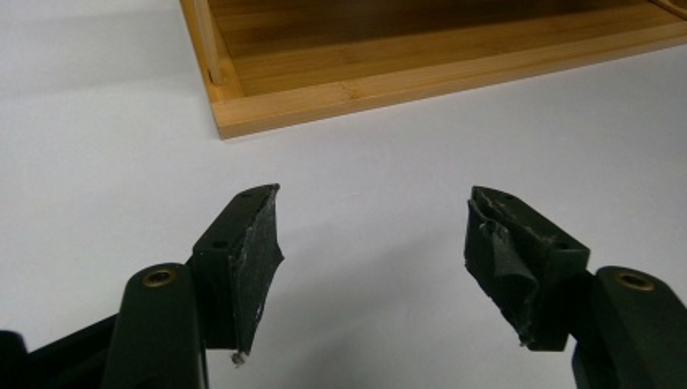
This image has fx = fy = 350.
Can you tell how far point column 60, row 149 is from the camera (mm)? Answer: 177 millimetres
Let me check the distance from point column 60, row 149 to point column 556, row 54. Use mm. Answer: 331 millimetres
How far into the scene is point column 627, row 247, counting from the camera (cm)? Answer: 18 centimetres
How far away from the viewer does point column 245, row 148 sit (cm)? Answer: 19 centimetres
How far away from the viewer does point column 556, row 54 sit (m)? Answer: 0.27 metres
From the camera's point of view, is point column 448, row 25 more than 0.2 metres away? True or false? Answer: true
